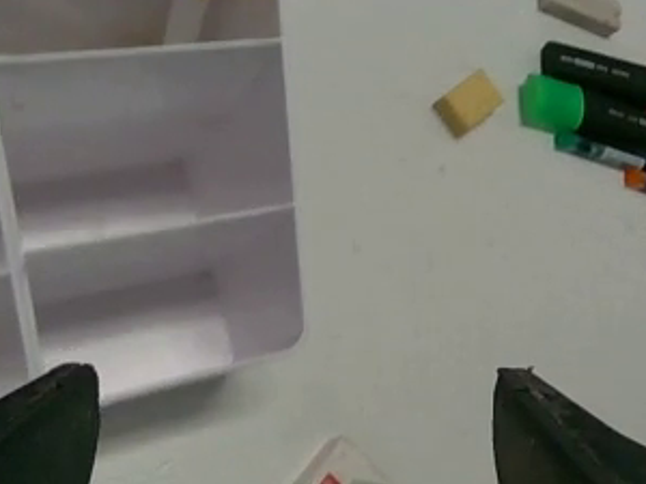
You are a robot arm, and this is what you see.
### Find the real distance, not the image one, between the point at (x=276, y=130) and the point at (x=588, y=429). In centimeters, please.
20.0 centimeters

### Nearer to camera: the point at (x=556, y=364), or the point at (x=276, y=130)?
the point at (x=276, y=130)

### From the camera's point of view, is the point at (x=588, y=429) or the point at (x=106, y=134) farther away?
the point at (x=106, y=134)

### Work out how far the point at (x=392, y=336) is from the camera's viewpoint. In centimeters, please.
40.0 centimeters

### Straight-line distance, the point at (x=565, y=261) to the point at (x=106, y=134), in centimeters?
26.2 centimeters

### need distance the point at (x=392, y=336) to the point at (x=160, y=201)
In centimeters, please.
12.5 centimeters

